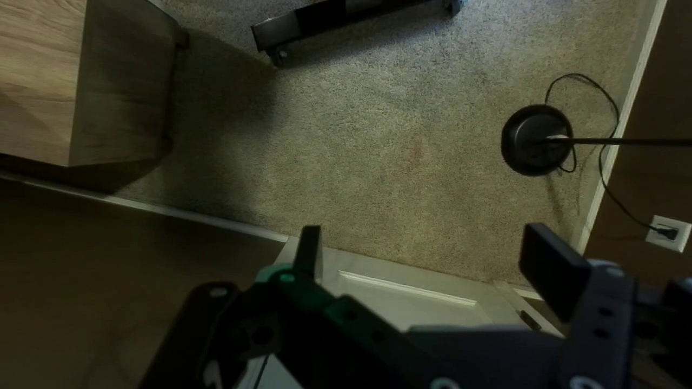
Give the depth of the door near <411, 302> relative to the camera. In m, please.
0.95 meters.

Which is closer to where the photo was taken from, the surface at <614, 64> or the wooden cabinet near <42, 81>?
The wooden cabinet near <42, 81>.

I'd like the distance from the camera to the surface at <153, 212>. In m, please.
1.21 meters.

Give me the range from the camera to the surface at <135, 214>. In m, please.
1.13 meters.

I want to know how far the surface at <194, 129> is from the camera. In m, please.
1.23 meters.

